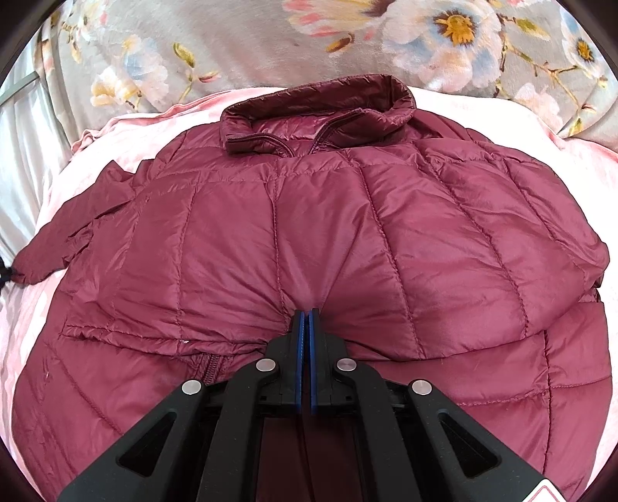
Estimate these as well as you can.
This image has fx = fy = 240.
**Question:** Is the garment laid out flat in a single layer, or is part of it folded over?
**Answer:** partly folded over

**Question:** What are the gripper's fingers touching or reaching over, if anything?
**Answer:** a maroon quilted jacket

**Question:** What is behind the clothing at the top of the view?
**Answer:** There is a greyish fabric with a floral pattern behind it.

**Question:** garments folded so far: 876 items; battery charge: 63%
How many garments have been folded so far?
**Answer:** 876 items

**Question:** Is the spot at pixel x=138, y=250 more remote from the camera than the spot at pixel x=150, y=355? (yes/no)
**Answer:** yes

